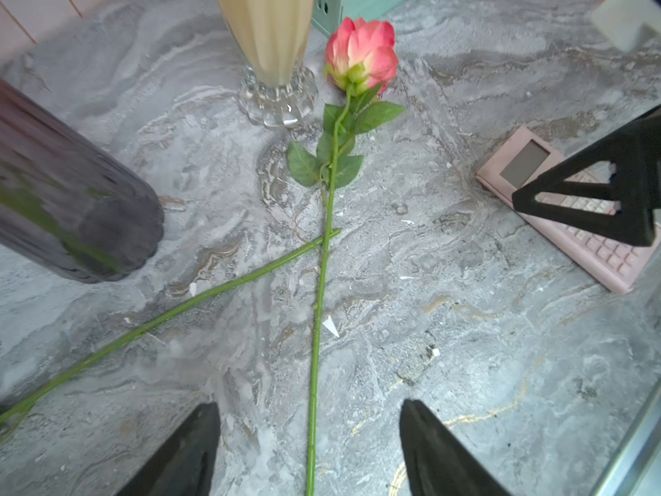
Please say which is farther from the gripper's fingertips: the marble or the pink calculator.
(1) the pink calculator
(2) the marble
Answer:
1
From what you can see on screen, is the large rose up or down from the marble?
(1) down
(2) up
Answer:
2
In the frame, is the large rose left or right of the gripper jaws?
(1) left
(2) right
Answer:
2
